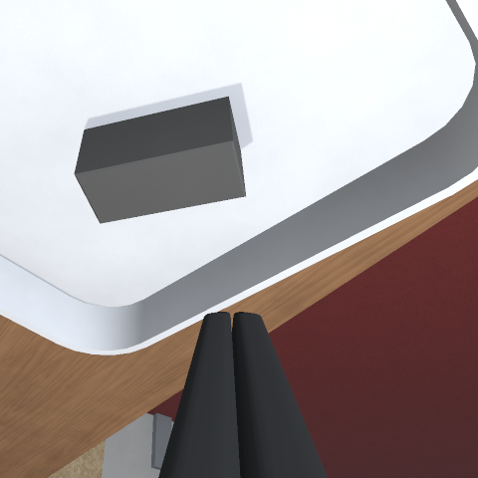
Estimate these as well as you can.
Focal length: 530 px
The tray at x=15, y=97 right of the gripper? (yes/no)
no
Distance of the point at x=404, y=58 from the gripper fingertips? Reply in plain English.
The fingertips are 16.2 cm from the point at x=404, y=58.
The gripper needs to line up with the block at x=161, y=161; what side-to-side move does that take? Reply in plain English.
Probably 2.0 cm left.
